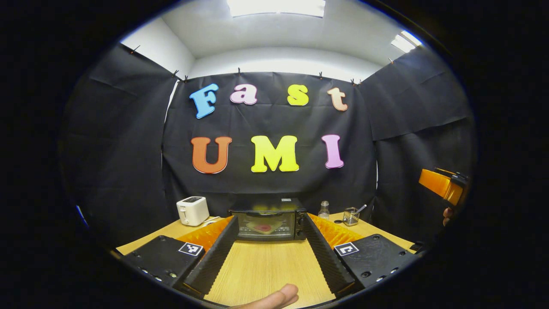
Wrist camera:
The scene depth at the toaster @ x=192, y=210 is five hundred seventy millimetres.
Depth-wise, of the electric oven @ x=269, y=224 and the bottle @ x=324, y=210, the nearer is the electric oven.
Measured from the camera, the closer of the point at x=233, y=259 and the point at x=256, y=55 is the point at x=233, y=259.
Along the camera's viewing axis, the point at x=196, y=69 is one thousand fifty millimetres out.
From where the picture was taken, the point at x=181, y=160 is about eight hundred thirty-two millimetres away.
In camera coordinates, the point at x=237, y=89 has a depth of nine hundred eighty-three millimetres.
